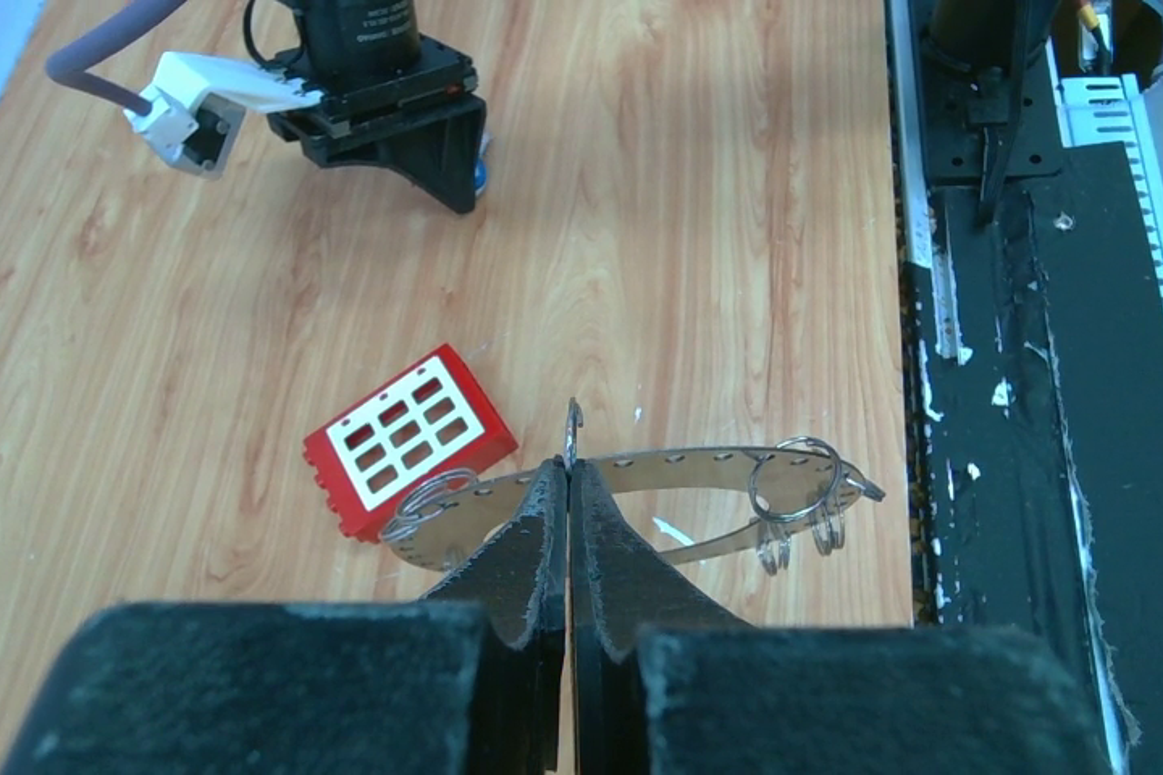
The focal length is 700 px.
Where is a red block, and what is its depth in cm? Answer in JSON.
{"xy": [424, 428], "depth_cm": 36.8}
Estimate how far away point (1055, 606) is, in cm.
31.4
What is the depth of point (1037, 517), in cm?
32.9
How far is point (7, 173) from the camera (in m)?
0.552
